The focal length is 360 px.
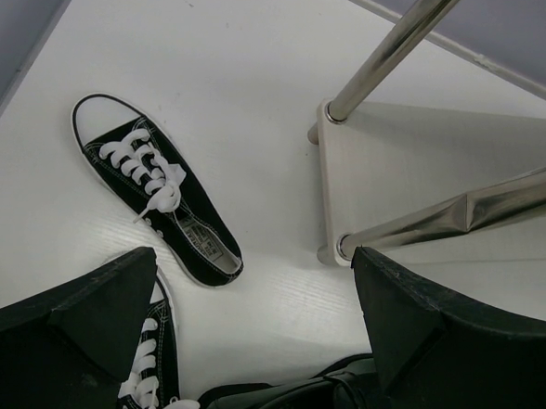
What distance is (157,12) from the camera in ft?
1.541

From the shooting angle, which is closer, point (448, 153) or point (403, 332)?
point (403, 332)

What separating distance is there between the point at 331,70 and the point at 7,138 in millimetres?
411

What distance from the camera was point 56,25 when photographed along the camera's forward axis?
1.415ft

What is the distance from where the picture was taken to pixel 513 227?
18.23 inches

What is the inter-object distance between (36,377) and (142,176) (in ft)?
0.966

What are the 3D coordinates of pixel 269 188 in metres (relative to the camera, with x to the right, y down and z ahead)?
(-0.004, -0.019, 0.454)

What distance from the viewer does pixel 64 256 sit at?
374mm

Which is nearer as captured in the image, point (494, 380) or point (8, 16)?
point (494, 380)

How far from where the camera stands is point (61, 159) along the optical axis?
0.396m

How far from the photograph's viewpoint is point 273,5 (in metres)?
0.521

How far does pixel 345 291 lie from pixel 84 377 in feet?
1.281

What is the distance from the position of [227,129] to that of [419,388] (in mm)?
407

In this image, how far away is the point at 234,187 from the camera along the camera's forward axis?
1.449 feet

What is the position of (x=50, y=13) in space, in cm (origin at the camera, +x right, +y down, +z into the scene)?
(-26.6, -22.8, 43.2)

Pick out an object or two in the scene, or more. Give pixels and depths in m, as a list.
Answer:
- small black canvas sneaker [154,199]: 0.323 m

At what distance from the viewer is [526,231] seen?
46.7 cm

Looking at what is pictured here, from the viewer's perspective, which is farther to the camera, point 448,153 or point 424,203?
point 448,153
